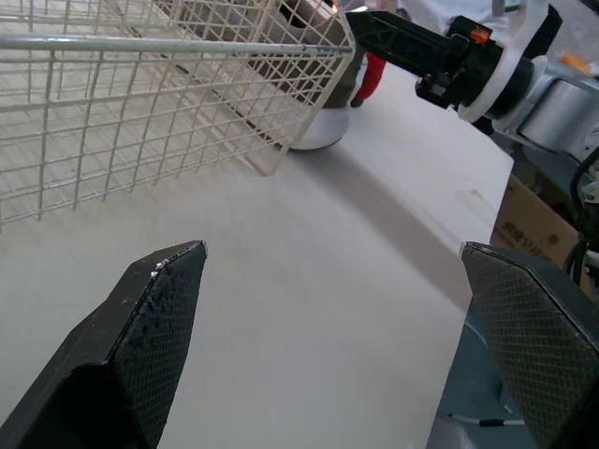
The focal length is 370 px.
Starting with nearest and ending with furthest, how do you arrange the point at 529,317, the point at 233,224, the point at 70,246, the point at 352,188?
the point at 529,317 → the point at 70,246 → the point at 233,224 → the point at 352,188

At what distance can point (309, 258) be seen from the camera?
24.7 cm

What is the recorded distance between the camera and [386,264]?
0.939 feet

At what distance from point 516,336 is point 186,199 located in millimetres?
194

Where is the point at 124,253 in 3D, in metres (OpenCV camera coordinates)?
(-0.088, 0.015, 0.184)

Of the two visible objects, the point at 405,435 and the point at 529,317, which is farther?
the point at 405,435

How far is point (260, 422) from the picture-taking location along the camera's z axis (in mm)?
164

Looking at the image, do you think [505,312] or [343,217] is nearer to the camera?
[505,312]

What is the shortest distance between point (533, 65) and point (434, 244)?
161 mm

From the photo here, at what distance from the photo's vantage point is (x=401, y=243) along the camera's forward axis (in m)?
0.316

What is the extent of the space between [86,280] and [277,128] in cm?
16.2

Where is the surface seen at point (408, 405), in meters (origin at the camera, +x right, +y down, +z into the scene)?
(0.062, 0.106, 0.210)

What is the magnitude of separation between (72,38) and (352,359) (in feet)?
0.640

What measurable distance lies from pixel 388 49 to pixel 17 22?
0.251m

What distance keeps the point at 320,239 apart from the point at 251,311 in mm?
87

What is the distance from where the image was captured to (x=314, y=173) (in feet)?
1.046

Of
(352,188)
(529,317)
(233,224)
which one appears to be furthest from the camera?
(352,188)

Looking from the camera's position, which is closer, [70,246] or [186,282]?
[186,282]

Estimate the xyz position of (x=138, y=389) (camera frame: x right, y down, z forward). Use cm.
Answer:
(-2.8, 2.9, 6.3)

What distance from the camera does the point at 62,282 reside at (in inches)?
6.31

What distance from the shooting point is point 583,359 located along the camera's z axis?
59mm

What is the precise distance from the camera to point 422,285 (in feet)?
0.956

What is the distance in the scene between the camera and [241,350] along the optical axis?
181 millimetres
